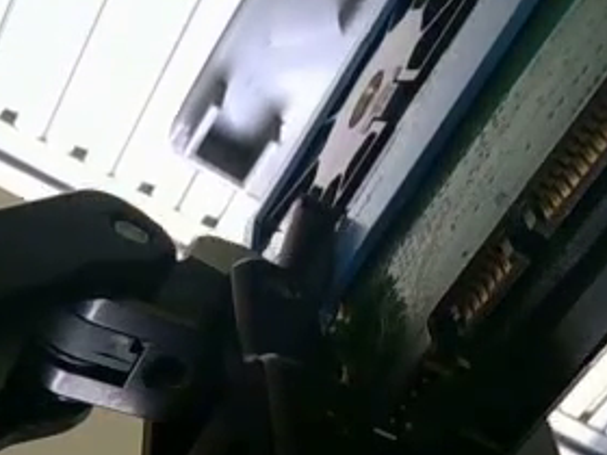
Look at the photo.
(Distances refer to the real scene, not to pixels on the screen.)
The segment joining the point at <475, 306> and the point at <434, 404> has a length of 0.014 m.
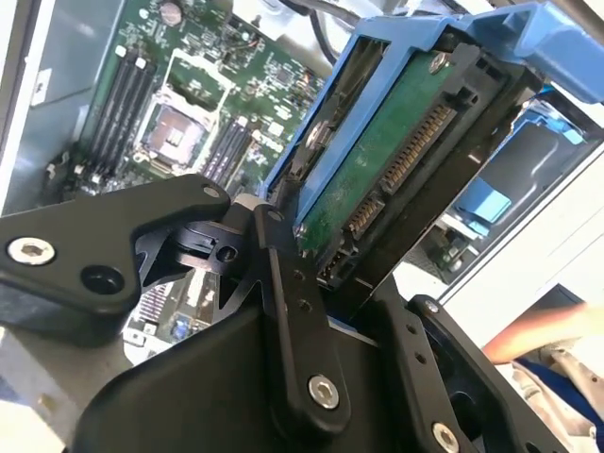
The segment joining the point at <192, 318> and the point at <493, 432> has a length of 0.396 m.
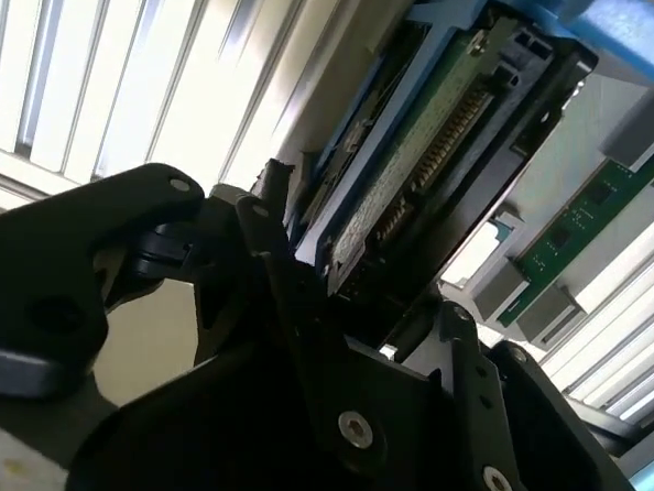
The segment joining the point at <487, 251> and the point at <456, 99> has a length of 0.162 m.
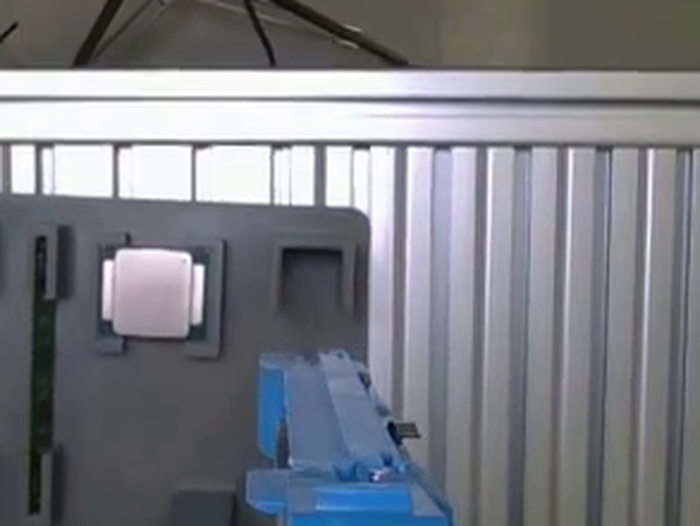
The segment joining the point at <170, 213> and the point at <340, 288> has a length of 0.090 m.
